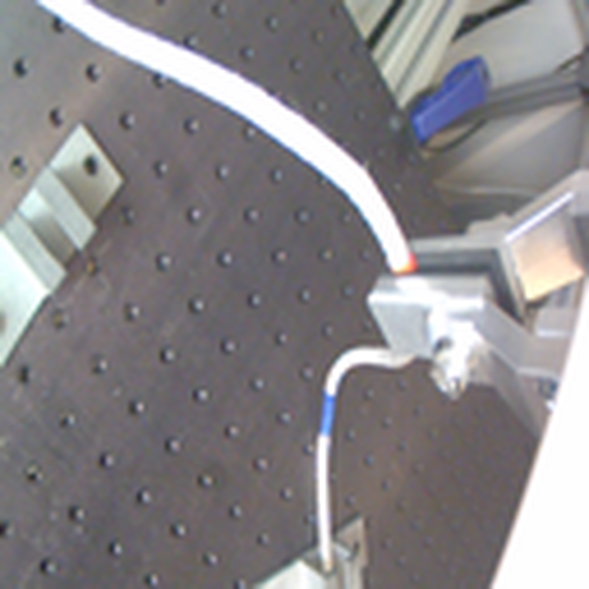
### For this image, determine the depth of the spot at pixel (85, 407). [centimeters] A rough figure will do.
21 centimeters

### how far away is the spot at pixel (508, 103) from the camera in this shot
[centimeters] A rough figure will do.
80 centimeters

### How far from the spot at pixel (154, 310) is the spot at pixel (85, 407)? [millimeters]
50 millimeters

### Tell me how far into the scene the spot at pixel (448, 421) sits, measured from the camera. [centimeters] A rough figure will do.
38 centimeters

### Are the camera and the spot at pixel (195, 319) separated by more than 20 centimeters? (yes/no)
Yes

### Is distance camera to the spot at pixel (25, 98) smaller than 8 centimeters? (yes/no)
No

